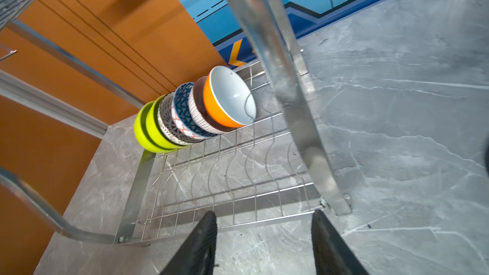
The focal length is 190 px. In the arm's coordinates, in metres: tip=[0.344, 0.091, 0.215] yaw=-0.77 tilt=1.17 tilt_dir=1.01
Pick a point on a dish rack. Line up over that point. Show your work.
Dish rack: pixel (263, 35)
Where the gripper would land: (336, 250)
Error right in the picture: about 0.018 m (as if seen from straight overhead; perspective puts the point's pixel left of the landing spot)
Error up in the picture: about 0.090 m
Picture right, in the arm's axes = (cos(yaw), sin(yaw)) = (cos(-0.77), sin(-0.77)) = (0.718, -0.696)
Picture up, in the arm's axes = (-sin(yaw), cos(yaw)) = (0.696, 0.718)
Move = error right * picture right + error up * picture up = 0.018 * (0.718, -0.696) + 0.090 * (0.696, 0.718) = (0.076, 0.052) m
Goal = tip + move = (0.344, 0.091) + (0.076, 0.052) = (0.420, 0.143) m
Distance to move = sqrt(0.076^2 + 0.052^2) = 0.092 m
Lined up to begin with (within 0.02 m)? 0.092 >= 0.02, so no
